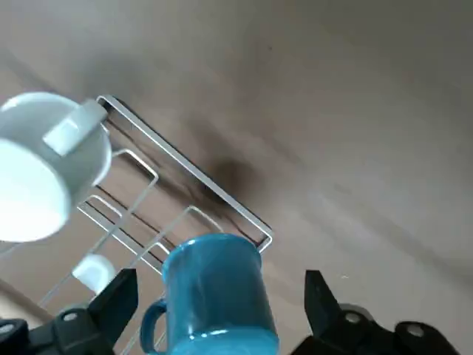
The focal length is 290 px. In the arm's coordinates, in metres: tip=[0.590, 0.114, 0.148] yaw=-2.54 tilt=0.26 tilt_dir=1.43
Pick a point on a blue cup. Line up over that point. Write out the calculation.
Blue cup: at (216, 306)
Spot straight below the gripper: (257, 186)
Error right in the image ≈ -0.004 m
Error up in the image ≈ -0.020 m
Image right, in the arm's axes = (cos(yaw), sin(yaw)) = (cos(-2.54), sin(-2.54)) = (-0.824, -0.566)
Image up, in the arm's axes = (-sin(yaw), cos(yaw)) = (0.566, -0.824)
Move = error right * image right + error up * image up = -0.004 * (-0.824, -0.566) + (-0.020) * (0.566, -0.824) = (-0.008, 0.019) m
Goal = tip + move = (0.590, 0.114) + (-0.008, 0.019) = (0.582, 0.133) m
Length of the move = sqrt((-0.008)^2 + 0.019^2) = 0.021 m
Already lined up (within 0.02 m)? 0.021 >= 0.02, so no
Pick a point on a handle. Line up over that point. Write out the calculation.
Handle: at (72, 129)
Spot straight below the gripper: (257, 186)
Error right in the image ≈ -0.083 m
Error up in the image ≈ 0.077 m
Image right, in the arm's axes = (cos(yaw), sin(yaw)) = (cos(-2.54), sin(-2.54)) = (-0.824, -0.566)
Image up, in the arm's axes = (-sin(yaw), cos(yaw)) = (0.566, -0.824)
Move = error right * image right + error up * image up = -0.083 * (-0.824, -0.566) + 0.077 * (0.566, -0.824) = (0.112, -0.016) m
Goal = tip + move = (0.590, 0.114) + (0.112, -0.016) = (0.702, 0.098) m
Length of the move = sqrt(0.112^2 + (-0.016)^2) = 0.113 m
Already lined up (within 0.02 m)? 0.113 >= 0.02, so no
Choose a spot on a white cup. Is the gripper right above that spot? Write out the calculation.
White cup: at (55, 143)
Spot straight below the gripper: (257, 186)
Error right in the image ≈ -0.090 m
Error up in the image ≈ 0.070 m
Image right, in the arm's axes = (cos(yaw), sin(yaw)) = (cos(-2.54), sin(-2.54)) = (-0.824, -0.566)
Image up, in the arm's axes = (-sin(yaw), cos(yaw)) = (0.566, -0.824)
Move = error right * image right + error up * image up = -0.090 * (-0.824, -0.566) + 0.070 * (0.566, -0.824) = (0.114, -0.007) m
Goal = tip + move = (0.590, 0.114) + (0.114, -0.007) = (0.704, 0.107) m
Length of the move = sqrt(0.114^2 + (-0.007)^2) = 0.114 m
Lined up (within 0.02 m)? 0.114 >= 0.02, so no
